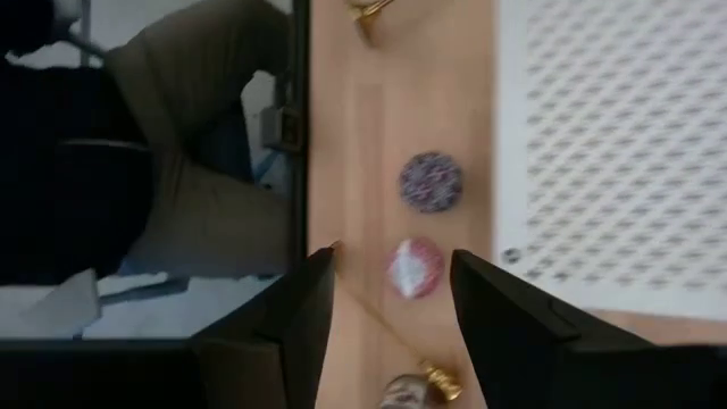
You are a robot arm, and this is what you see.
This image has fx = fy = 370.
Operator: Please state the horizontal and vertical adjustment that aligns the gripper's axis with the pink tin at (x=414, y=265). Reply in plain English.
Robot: Go 1.6 in right and 5.0 in down.
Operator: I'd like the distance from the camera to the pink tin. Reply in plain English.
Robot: About 14.2 in.
